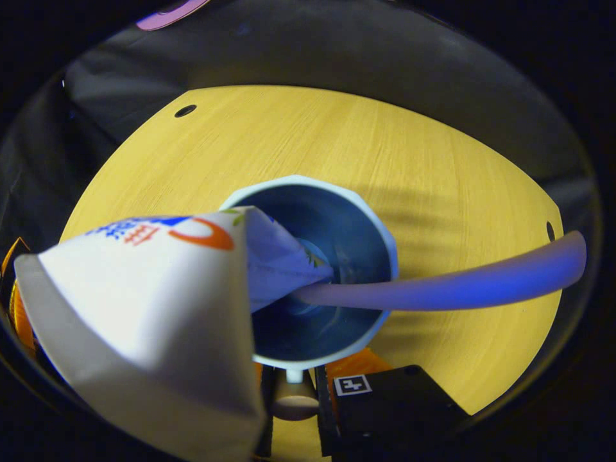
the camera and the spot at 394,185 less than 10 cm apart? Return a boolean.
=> false
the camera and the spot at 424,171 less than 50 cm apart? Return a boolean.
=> true
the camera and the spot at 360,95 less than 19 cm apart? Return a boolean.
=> false
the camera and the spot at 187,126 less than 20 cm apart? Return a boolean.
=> false
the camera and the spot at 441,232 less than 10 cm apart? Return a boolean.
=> false
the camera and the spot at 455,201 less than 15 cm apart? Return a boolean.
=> false
